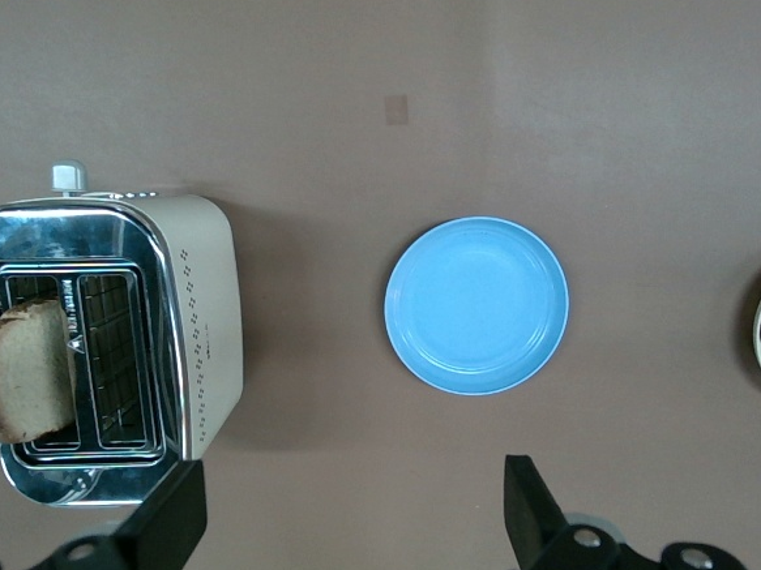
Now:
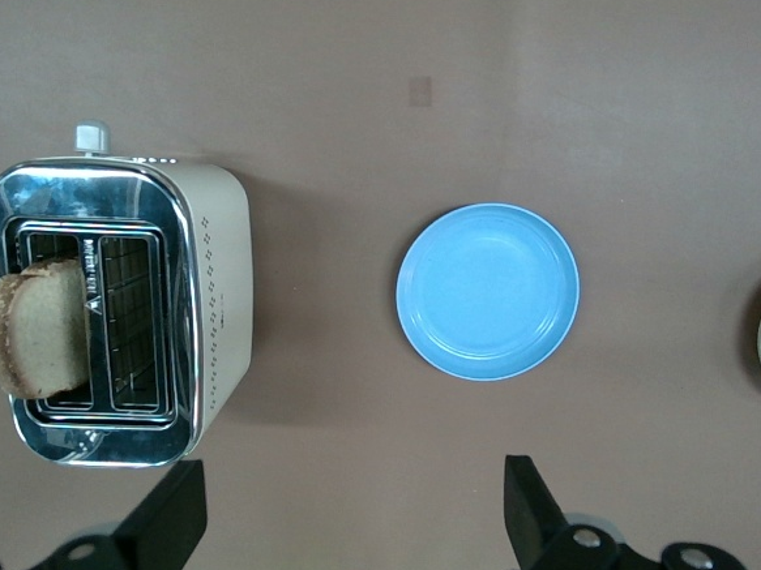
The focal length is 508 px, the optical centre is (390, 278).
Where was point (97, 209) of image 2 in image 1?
[73, 249]
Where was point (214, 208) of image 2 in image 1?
[194, 239]
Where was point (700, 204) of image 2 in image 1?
[684, 205]
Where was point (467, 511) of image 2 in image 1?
[471, 528]
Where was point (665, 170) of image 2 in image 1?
[646, 173]
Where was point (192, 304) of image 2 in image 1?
[174, 337]
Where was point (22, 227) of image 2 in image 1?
[0, 271]
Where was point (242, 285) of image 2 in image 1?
[228, 313]
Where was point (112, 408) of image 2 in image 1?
[100, 447]
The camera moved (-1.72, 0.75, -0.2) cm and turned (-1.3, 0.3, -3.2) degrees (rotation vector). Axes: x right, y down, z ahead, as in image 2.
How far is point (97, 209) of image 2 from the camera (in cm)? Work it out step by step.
Match in image 1: (73, 249)
Lens distortion: small
Corrected for the turn = (73, 249) rotated by (1.3, -0.3, 3.2) degrees = (71, 219)
Parallax in x = 71 − 97 = -26 px
Pixels from centre = 71 − 390 = -319 px
Depth = (focal length × move right − pixels from centre × move ahead) ÷ parallax = (508 × (-1.72) − (-319) × (-0.2)) ÷ (-26) = (-873.76 − 63.8) ÷ (-26) = -937.56 ÷ (-26) = 36.1 cm
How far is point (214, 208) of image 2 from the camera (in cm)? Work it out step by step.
Match in image 1: (194, 239)
Lens distortion: small
Corrected for the turn = (194, 239) rotated by (1.3, -0.3, 3.2) degrees = (193, 216)
Parallax in x = 193 − 214 = -21 px
Pixels from centre = 193 − 390 = -197 px
Depth = (focal length × move right − pixels from centre × move ahead) ÷ parallax = (508 × (-1.72) − (-197) × (-0.2)) ÷ (-21) = (-873.76 − 39.4) ÷ (-21) = -913.16 ÷ (-21) = 43.5 cm
